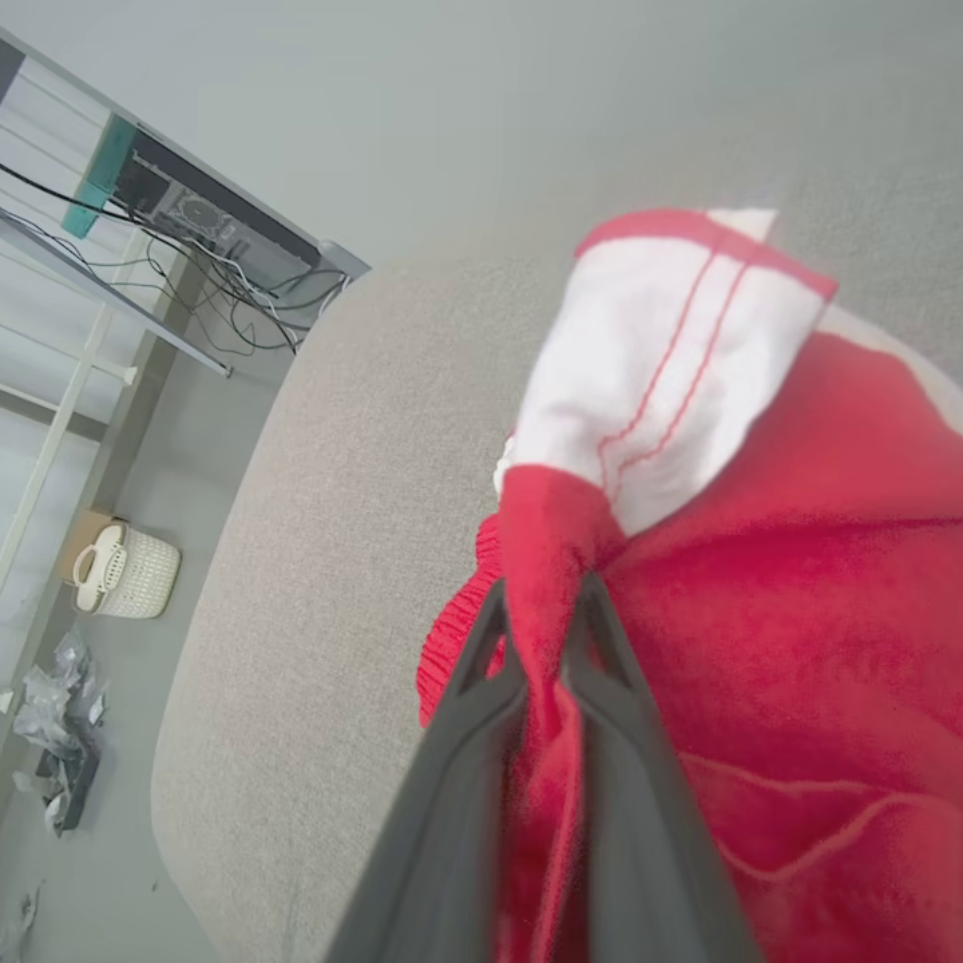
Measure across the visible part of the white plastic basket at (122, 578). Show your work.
True size ≈ 19.2 cm
Edges: (110, 616), (138, 531)
Apparent size = √((138 - 110)² + (616 - 531)²) = 89 px
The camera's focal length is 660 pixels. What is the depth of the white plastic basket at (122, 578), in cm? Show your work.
Depth = focal length × true size / apparent size = 660 × 19.2 / 89 = 142.4 cm
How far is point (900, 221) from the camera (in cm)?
20.3
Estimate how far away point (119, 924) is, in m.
1.20
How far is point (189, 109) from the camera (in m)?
0.78
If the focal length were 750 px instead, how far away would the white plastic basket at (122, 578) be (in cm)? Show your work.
Depth = focal length × true size / apparent size = 750 × 19.2 / 89 = 161.8 cm
